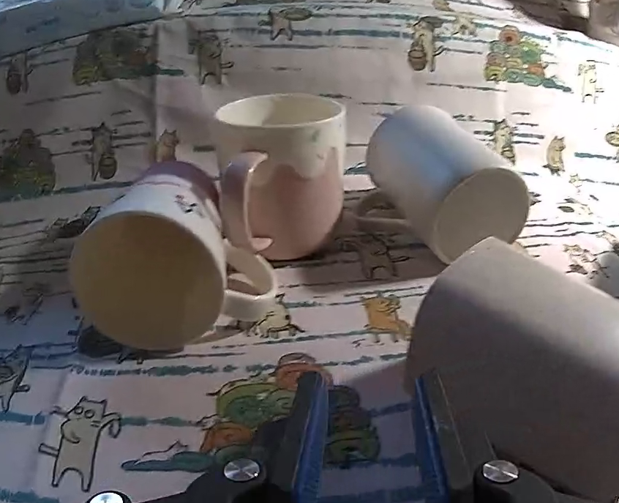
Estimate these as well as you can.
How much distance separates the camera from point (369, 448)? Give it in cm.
17.2 cm
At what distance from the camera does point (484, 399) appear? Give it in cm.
14.0 cm
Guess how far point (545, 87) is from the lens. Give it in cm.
39.7 cm
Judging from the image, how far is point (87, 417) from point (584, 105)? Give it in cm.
51.4 cm
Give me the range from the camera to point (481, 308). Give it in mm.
147 mm
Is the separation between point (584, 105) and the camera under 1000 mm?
Yes
